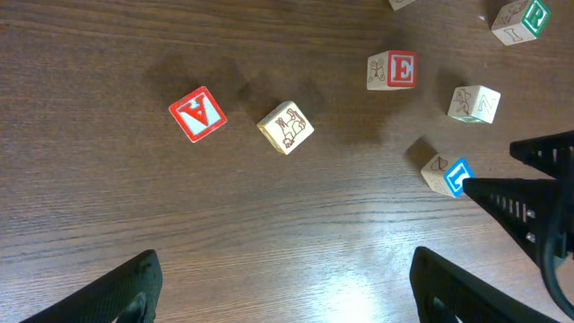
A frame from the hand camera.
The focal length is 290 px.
tool tip to the pale tan block at (285,126) along axis (inches) ... 6
